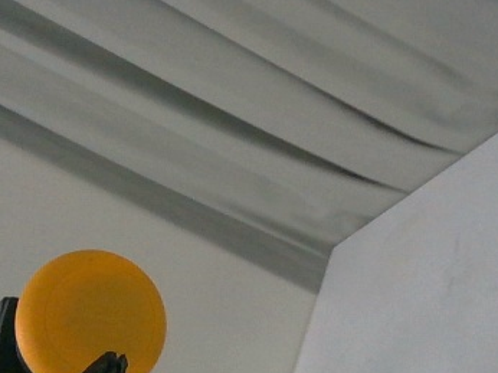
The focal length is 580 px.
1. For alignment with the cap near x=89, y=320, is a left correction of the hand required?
yes
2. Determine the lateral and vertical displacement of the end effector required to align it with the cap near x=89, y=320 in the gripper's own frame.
5.8 centimeters left, then 2.3 centimeters down
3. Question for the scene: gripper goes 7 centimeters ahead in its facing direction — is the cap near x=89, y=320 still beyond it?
no
